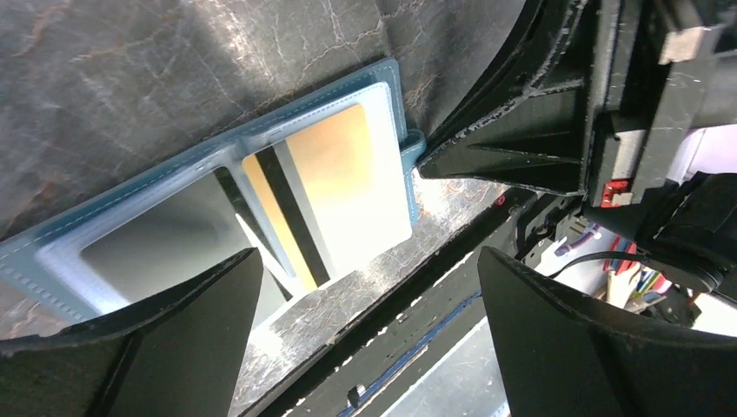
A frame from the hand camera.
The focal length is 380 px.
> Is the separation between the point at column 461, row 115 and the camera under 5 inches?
No.
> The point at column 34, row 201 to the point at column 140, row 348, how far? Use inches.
3.2 inches.
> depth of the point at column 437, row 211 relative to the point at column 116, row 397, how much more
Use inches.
7.2 inches.
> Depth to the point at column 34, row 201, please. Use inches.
4.6 inches.
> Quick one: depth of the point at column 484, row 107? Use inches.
6.2 inches.
